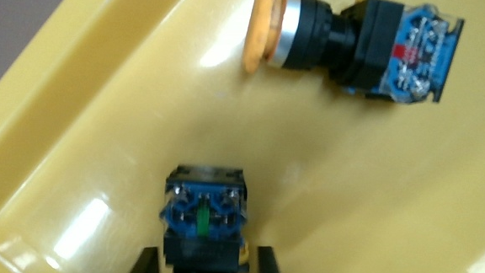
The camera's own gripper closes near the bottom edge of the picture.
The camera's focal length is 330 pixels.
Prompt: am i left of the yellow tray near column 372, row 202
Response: Yes.

